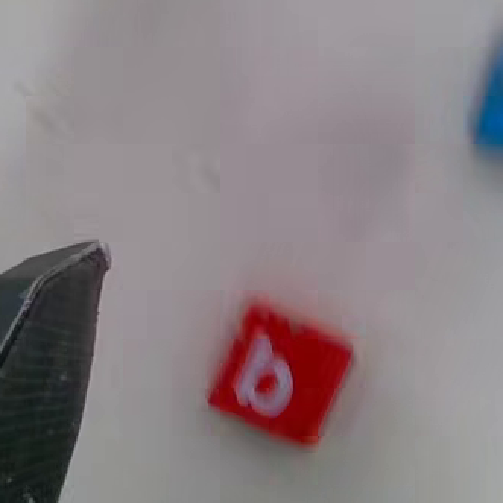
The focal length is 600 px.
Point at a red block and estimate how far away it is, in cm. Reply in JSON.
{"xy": [286, 368], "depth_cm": 15.9}
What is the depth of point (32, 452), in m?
0.070
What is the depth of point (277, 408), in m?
0.158
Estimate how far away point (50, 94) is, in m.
0.166
